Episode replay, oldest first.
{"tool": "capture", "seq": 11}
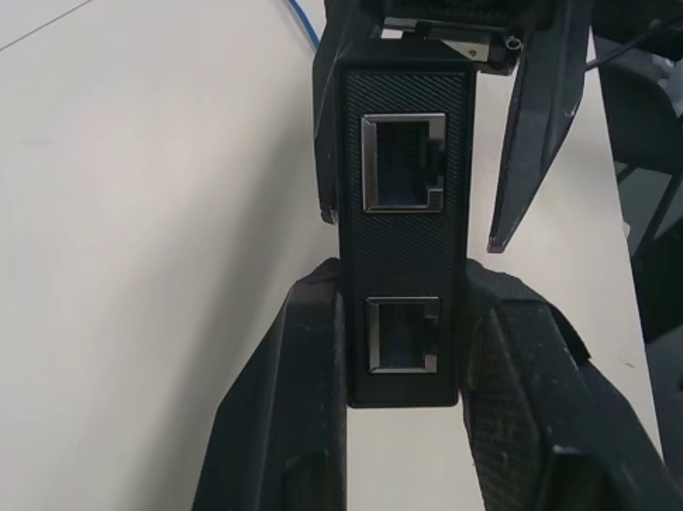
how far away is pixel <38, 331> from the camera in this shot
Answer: Roughly 20.3 cm.
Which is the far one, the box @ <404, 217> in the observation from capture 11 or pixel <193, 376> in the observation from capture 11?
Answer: It's pixel <193, 376> in the observation from capture 11.
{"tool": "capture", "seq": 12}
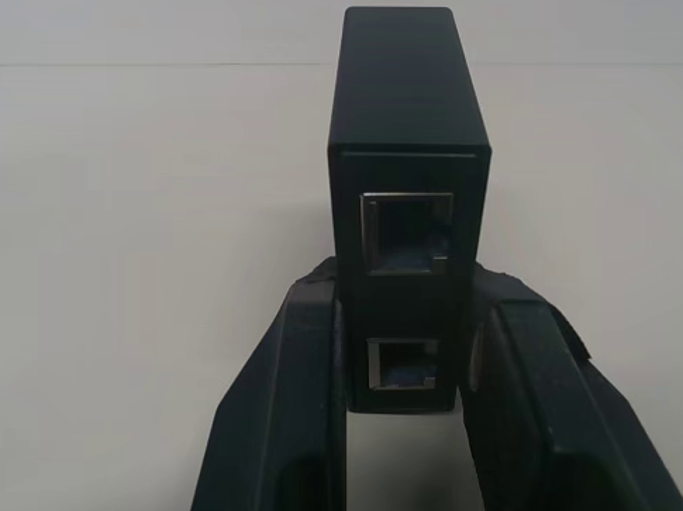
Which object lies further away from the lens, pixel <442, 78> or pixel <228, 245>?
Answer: I think pixel <228, 245>.
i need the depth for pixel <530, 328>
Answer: About 7.1 cm from the camera.
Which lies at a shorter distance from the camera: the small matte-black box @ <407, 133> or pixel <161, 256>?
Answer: The small matte-black box @ <407, 133> is closer to the camera.
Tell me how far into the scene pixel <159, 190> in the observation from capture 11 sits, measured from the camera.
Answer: Roughly 26.4 cm from the viewpoint.
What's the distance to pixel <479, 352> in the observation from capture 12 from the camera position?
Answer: It's about 7.8 cm away.
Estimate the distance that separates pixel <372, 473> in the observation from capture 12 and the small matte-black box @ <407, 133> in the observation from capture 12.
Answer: ~5.3 cm
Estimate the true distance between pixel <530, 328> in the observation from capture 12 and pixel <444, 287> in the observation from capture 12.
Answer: They're about 1.5 cm apart.
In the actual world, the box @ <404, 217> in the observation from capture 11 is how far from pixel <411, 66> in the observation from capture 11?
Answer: Approximately 2.3 cm.
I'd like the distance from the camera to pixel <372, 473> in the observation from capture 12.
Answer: 8.9 cm or so.
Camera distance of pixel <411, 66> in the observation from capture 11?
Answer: Pixel <411, 66> in the observation from capture 11 sits about 8.3 cm away.
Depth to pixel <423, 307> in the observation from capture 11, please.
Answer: About 8.8 cm.
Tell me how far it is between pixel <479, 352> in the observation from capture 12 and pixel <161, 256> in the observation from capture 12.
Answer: 7.7 cm
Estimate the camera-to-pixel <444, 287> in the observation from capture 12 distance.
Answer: It's about 8.2 cm away.
